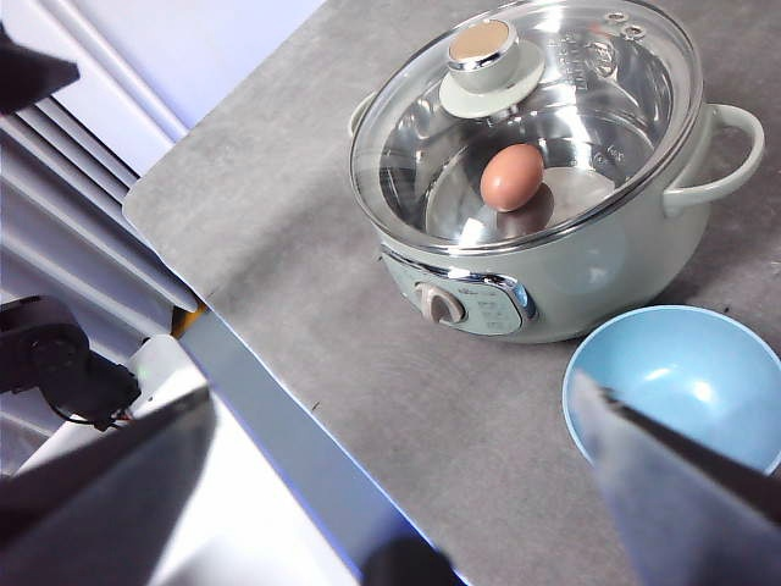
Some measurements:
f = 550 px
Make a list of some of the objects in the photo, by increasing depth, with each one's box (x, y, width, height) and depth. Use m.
- light blue bowl: [563, 305, 218, 169]; 0.351 m
- glass pot lid: [350, 0, 352, 254]; 0.411 m
- brown egg: [480, 144, 64, 68]; 0.416 m

